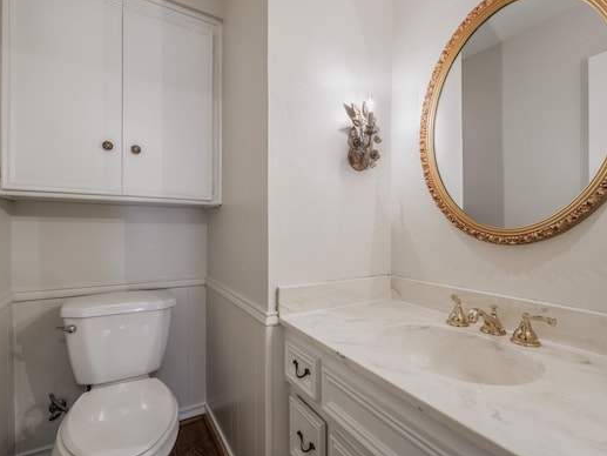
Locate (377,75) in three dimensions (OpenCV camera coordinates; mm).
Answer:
(362, -729, 1441)

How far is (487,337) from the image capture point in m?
0.94

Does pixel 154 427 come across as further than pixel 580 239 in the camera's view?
Yes

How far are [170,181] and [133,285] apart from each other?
0.65m

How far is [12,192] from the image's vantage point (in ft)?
4.38

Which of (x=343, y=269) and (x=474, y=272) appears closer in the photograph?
(x=474, y=272)

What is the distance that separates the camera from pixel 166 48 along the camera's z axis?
1.61 metres

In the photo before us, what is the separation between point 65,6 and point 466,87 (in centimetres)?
175

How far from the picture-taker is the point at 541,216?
92 cm

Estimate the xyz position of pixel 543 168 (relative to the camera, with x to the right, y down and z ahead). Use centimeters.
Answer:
(78, -19, 93)

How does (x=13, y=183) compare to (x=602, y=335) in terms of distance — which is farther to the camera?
(x=13, y=183)

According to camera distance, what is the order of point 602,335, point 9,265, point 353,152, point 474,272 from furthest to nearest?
point 9,265 → point 353,152 → point 474,272 → point 602,335

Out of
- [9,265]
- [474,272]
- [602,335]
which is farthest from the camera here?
[9,265]

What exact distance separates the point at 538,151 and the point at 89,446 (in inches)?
72.0

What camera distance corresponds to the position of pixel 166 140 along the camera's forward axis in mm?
1623

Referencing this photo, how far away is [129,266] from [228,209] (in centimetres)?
69

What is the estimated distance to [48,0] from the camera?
140 centimetres

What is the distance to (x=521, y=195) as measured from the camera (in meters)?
0.98

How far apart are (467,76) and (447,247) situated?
2.22ft

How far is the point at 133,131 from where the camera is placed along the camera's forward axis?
1559 millimetres

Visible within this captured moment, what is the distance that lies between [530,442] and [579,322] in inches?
22.6

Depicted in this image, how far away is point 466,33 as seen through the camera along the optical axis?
1.14m

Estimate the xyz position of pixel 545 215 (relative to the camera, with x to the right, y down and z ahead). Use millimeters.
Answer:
(771, -39, 908)
